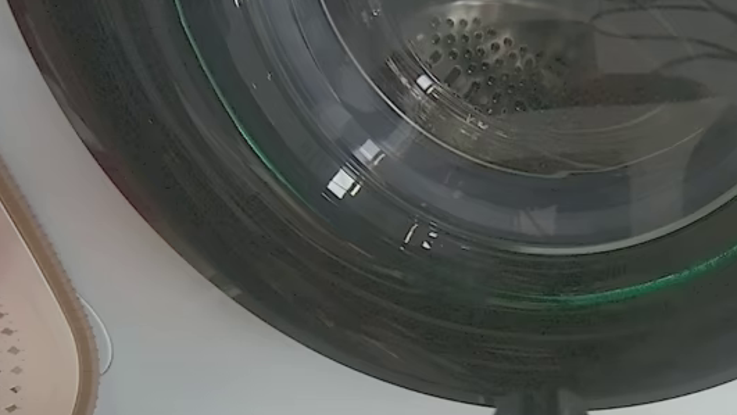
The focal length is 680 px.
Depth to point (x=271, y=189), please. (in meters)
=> Approx. 0.37 m
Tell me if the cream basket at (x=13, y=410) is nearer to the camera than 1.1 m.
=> Yes
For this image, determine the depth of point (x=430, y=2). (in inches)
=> Approx. 15 in
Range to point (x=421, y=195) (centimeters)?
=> Approx. 40 cm
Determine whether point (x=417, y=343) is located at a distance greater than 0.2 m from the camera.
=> Yes
